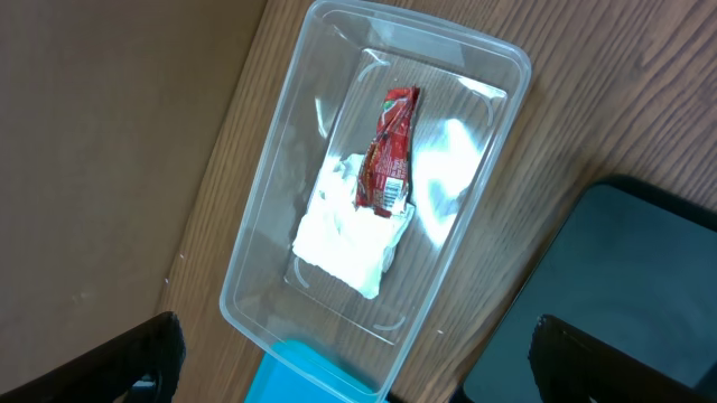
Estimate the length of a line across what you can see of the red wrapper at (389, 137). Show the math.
True size ≈ 12.9 cm
Edges: (379, 214), (396, 88)
Size in pixels = √((396 - 379)² + (214 - 88)²) = 127 px
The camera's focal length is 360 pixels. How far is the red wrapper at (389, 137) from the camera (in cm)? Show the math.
Distance from the camera = focal length × true size / size in pixels = 360 × 12.9 / 127 = 36.6 cm
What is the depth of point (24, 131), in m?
0.287
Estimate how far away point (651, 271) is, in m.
0.306
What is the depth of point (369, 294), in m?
0.398
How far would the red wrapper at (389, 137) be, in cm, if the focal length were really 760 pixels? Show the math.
Distance from the camera = focal length × true size / size in pixels = 760 × 12.9 / 127 = 77.2 cm
